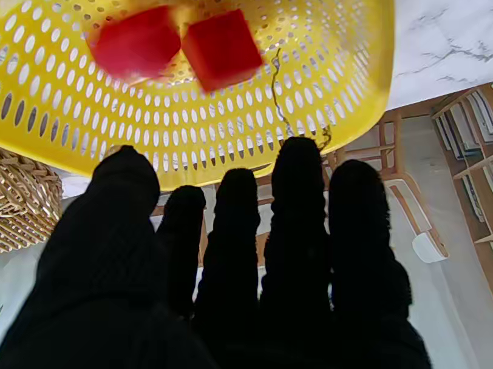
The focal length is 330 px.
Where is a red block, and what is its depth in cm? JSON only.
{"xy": [218, 45], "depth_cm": 16.9}
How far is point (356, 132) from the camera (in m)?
0.177
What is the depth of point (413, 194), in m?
0.598
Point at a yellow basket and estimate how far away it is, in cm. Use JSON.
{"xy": [16, 85], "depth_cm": 15.2}
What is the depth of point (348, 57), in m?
0.161
